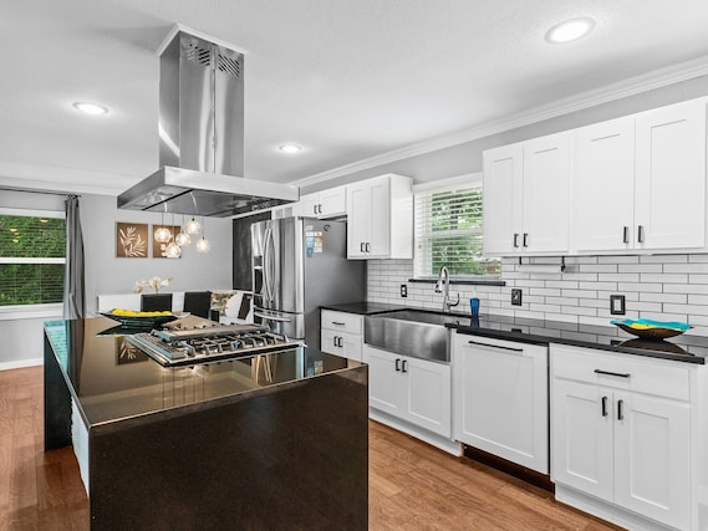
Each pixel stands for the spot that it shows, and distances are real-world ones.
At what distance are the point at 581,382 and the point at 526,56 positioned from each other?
1785 millimetres

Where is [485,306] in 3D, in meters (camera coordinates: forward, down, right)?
(3.47, 0.34, 1.08)

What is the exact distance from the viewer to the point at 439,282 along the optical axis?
11.5 feet

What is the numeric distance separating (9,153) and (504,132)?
4.80 meters

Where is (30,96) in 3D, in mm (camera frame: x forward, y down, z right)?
(2837, -1143, -2187)

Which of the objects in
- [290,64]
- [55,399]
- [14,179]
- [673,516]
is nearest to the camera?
[673,516]

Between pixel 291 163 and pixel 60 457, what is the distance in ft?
11.0

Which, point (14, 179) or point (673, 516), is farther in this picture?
point (14, 179)

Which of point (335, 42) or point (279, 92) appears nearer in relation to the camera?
point (335, 42)

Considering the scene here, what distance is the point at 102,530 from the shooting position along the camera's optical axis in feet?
3.46

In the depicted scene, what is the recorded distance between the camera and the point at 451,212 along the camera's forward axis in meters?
3.83

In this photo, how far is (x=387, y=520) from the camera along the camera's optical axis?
2.18 metres

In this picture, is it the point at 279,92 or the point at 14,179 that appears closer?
the point at 279,92

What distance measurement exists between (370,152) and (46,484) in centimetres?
366

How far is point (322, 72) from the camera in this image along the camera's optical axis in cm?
254

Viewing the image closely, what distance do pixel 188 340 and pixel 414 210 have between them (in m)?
2.67

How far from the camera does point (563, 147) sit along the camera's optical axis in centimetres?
260

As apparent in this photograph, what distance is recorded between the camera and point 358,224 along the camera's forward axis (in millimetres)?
4177

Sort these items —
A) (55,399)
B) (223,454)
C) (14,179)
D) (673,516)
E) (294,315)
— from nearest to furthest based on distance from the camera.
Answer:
1. (223,454)
2. (673,516)
3. (55,399)
4. (294,315)
5. (14,179)

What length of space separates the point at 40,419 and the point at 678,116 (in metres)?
5.06

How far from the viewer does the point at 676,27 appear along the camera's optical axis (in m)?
2.06

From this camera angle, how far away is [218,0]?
6.02 feet

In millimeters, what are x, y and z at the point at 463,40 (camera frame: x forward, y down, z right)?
(2176, -1155, 561)
